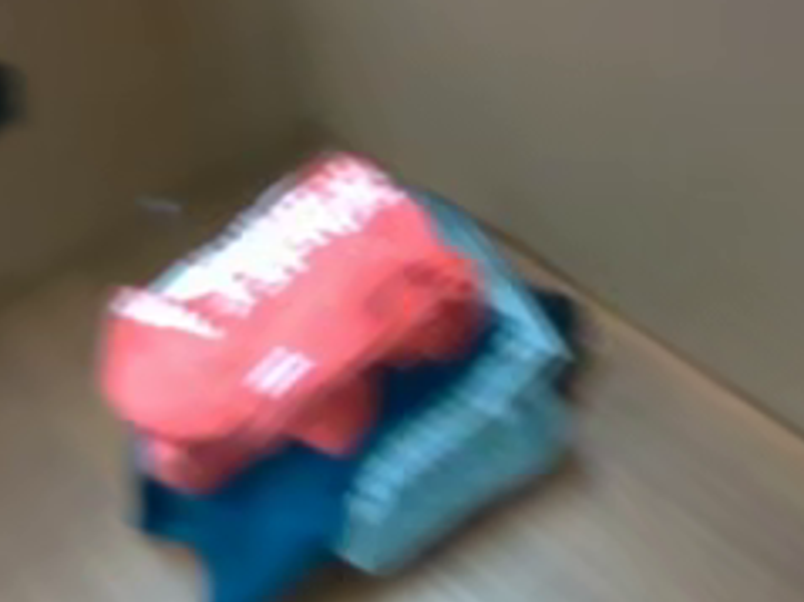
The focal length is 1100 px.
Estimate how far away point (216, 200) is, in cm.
103.4
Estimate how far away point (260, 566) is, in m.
0.68
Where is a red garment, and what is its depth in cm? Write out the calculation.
Pixel: (331, 294)
Opposite edges: (142, 433), (438, 235)
Size in the image = √((438 − 142)² + (433 − 235)²) = 356 px
True size ≈ 22.9 cm
Depth = focal length × true size / size in the image = 1100 × 22.9 / 356 = 70.8 cm
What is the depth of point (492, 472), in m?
0.73
